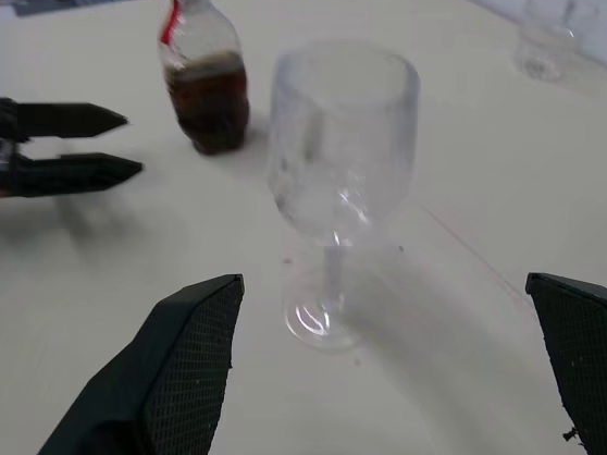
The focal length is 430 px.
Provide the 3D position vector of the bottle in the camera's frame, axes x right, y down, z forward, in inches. (-4.4, -6.3, 13.3)
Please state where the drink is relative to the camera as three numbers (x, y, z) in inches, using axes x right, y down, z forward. (-4.3, -5.2, 14.1)
